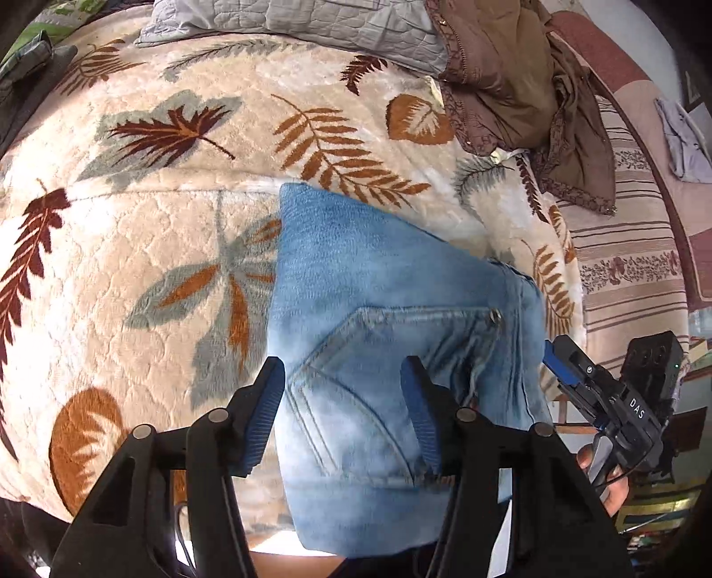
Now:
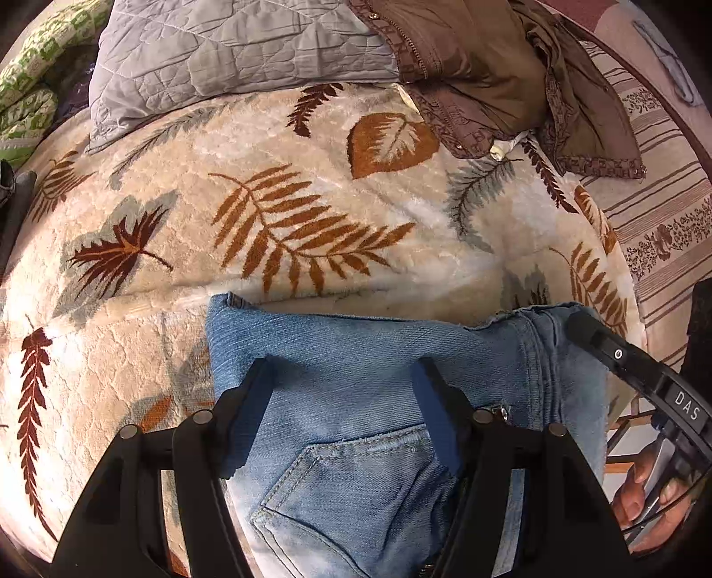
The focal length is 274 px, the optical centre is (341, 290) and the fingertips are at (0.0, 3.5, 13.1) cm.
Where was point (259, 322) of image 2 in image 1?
[347, 204]
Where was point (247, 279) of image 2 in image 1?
[309, 182]
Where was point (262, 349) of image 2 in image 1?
[347, 223]
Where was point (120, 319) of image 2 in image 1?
[173, 187]
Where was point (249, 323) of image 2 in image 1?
[337, 202]
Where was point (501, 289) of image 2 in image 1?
[484, 252]
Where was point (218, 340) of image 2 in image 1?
[303, 211]
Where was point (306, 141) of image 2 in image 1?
[355, 97]
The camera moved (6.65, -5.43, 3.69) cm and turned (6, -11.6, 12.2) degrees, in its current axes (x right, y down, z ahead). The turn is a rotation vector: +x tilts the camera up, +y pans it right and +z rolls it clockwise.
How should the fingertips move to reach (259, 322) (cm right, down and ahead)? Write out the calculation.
In image 1: (347, 204)
Lens distortion: small
With the camera's turn undone = (347, 204) rotated by (-6, 11.6, -12.2) degrees = (387, 228)
Shift in x = 387 − 259 = 128 px
Pixels from centre = 387 − 341 = 46 px
Depth = (focal length × move right − pixels from centre × move ahead) ÷ shift = (274 × 6.65 − 46 × 3.69) ÷ 128 = (1822.1 − 169.74) ÷ 128 = 1652.36 ÷ 128 = 12.9 cm
Right of the camera = (x − centre x) × depth ÷ focal length = (259 − 341) × 12.9 ÷ 274 = -3.9 cm
Down from the camera = (y − centre y) × depth ÷ focal length = (322 − 290) × 12.9 ÷ 274 = 1.5 cm
From the fingertips = (right, down, depth) − fingertips = (-3.9, 1.5, 12.9) − (0.0, 3.5, 13.1) = (-3.9, -2.0, -0.2) cm
Between the fingers? no
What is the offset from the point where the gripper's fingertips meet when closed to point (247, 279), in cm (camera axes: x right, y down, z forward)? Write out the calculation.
In image 1: (309, 182)
Lens distortion: small
With the camera's turn undone = (309, 182) rotated by (-6, 11.6, -12.2) degrees = (346, 218)
Shift in x = 346 − 247 = 99 px
Pixels from centre = 346 − 341 = 5 px
Depth = (focal length × move right − pixels from centre × move ahead) ÷ shift = (274 × 6.65 − 5 × 3.69) ÷ 99 = (1822.1 − 18.45) ÷ 99 = 1803.65 ÷ 99 = 18.2 cm
Right of the camera ≈ -6.5 cm
Down from the camera ≈ -0.8 cm
From the fingertips = (right, down, depth) − fingertips = (-6.5, -0.8, 18.2) − (0.0, 3.5, 13.1) = (-6.5, -4.3, 5.1) cm
Between the fingers? no
